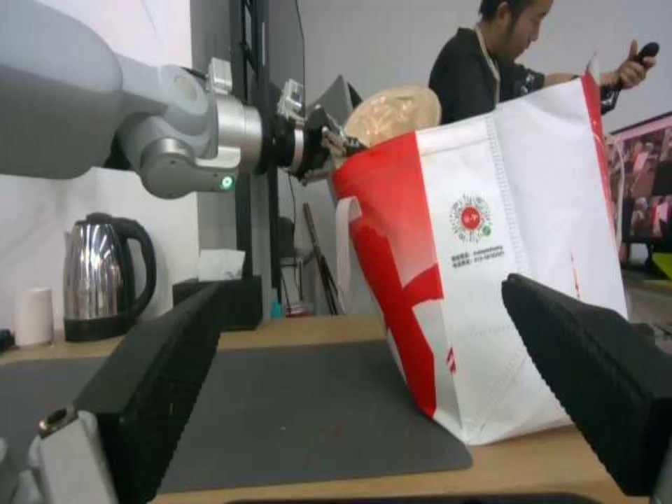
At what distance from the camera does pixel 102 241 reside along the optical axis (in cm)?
80.0

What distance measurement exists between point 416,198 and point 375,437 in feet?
0.65

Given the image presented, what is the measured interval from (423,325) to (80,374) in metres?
0.60

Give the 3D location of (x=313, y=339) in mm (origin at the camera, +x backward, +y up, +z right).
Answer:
(-740, -141, -49)

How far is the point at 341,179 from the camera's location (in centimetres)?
38.8

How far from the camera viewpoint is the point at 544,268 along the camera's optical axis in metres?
0.34

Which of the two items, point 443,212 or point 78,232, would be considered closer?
point 443,212

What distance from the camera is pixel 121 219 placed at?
2.767 feet

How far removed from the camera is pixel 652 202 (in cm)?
112.0

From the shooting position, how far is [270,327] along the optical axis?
869mm

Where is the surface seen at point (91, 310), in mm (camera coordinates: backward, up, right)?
(-784, -100, -569)

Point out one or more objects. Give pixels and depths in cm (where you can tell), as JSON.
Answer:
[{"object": "bag", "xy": [470, 294], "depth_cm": 34.8}, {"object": "bowl", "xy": [392, 111]}]

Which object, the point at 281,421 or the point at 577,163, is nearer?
the point at 577,163

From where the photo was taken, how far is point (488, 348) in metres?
0.34

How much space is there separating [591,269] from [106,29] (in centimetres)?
111.4

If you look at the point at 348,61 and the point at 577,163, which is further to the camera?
the point at 348,61

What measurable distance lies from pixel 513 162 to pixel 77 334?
3.015 feet

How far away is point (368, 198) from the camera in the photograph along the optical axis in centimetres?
37.6
